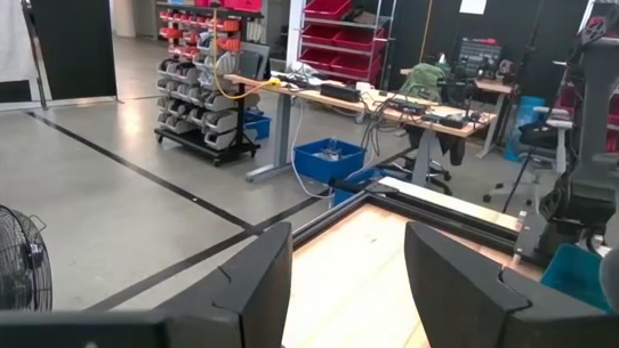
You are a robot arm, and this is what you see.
is pixel 280,100 closer than 2 metres to the camera
(Y/N) N
If I'm looking through this camera, how far away is pixel 194,277? A rough figure will do. 1.9 metres
Estimate, in the real 3D scene, the distance from pixel 448,56 to pixel 199,153. A rough figure will do. 3.0 metres
What's the camera's distance to pixel 307,167? A rough figure will do. 3.1 metres
